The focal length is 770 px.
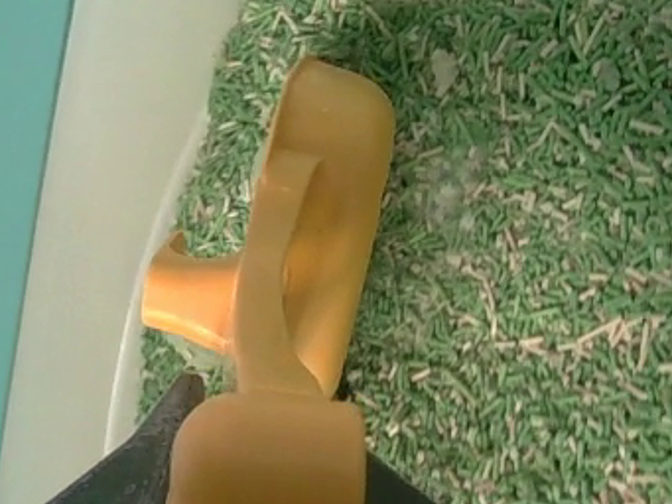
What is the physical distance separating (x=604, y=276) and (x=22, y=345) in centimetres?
17.8

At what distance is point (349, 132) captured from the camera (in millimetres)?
187

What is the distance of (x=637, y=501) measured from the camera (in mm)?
185

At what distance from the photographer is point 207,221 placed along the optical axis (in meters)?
0.273

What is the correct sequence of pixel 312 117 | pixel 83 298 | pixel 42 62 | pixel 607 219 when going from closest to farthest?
pixel 312 117
pixel 607 219
pixel 42 62
pixel 83 298

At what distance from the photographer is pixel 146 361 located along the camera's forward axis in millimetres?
277

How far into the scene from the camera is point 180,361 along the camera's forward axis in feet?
0.892

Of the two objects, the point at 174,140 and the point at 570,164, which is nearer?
the point at 570,164

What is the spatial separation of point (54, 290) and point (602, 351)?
0.169m

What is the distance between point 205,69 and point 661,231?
16.4 centimetres

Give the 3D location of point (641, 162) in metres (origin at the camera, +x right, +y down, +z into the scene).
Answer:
(0.076, -0.022, 0.204)

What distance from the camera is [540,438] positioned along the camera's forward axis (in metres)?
0.207

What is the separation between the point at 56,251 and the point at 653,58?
184 millimetres

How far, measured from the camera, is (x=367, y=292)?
0.823 feet

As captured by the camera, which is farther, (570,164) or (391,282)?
(391,282)

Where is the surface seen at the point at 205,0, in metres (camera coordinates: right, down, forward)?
(-0.047, -0.089, 0.276)

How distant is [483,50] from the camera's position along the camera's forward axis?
23.7 centimetres

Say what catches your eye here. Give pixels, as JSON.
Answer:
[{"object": "yellow-orange slotted plastic scoop", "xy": [310, 205]}]
